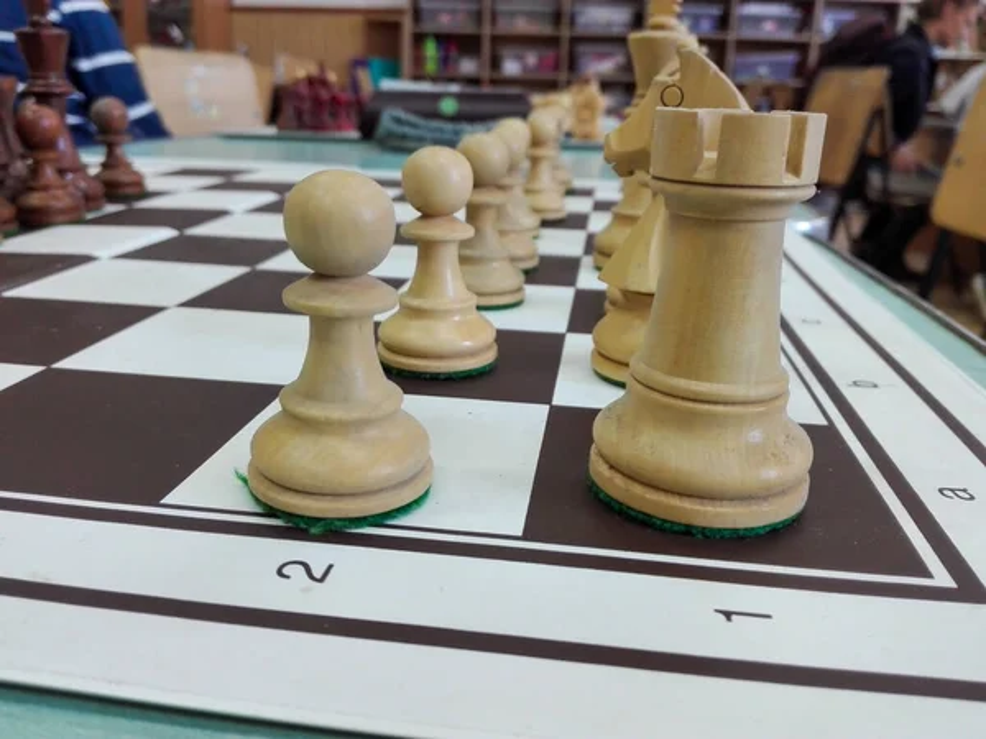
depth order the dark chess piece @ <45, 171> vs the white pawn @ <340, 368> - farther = The dark chess piece.
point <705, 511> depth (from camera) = 9 inches.
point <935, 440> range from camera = 10 inches.
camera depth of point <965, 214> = 20 inches.
